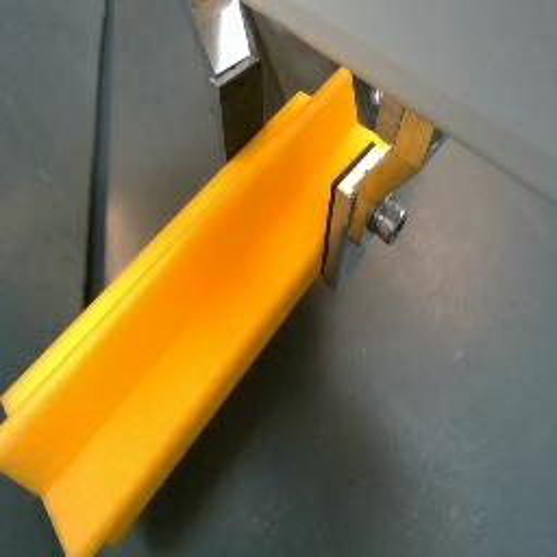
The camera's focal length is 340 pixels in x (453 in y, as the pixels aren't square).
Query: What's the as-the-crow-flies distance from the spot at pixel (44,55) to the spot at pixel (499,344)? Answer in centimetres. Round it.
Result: They're about 31 cm apart.
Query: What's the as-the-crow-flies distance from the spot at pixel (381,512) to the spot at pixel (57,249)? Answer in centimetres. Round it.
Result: They're about 18 cm apart.
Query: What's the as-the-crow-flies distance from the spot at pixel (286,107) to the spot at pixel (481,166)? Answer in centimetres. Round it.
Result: They're about 14 cm apart.
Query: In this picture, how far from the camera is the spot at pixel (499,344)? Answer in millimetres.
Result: About 160 mm.
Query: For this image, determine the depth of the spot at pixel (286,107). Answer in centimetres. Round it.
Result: Maybe 15 cm.
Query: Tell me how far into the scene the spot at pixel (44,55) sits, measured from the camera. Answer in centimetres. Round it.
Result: 24 cm.
